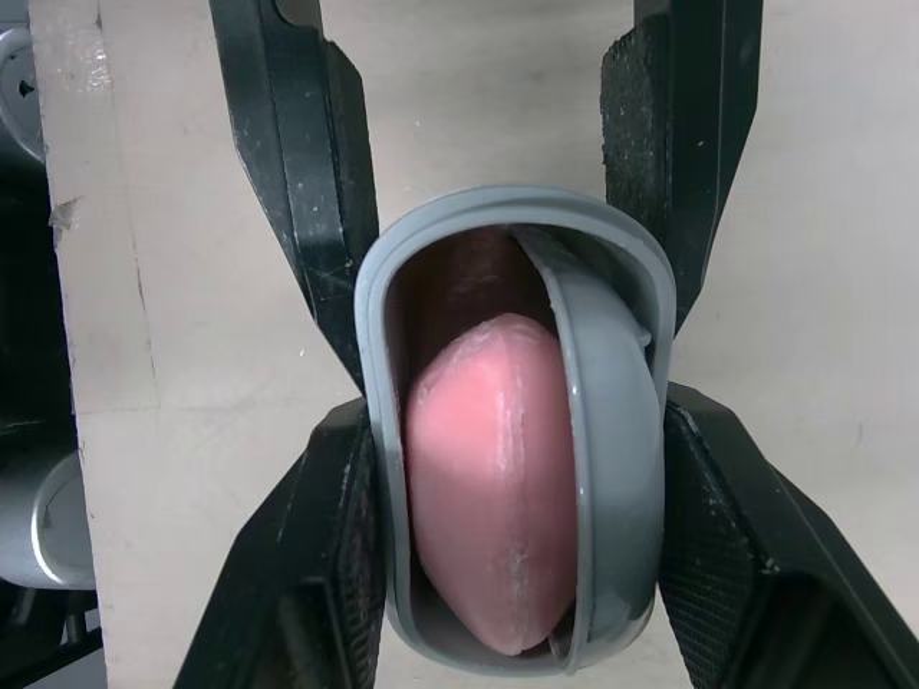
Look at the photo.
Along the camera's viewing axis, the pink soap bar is 2.4 inches out.
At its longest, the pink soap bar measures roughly 1.6 inches.
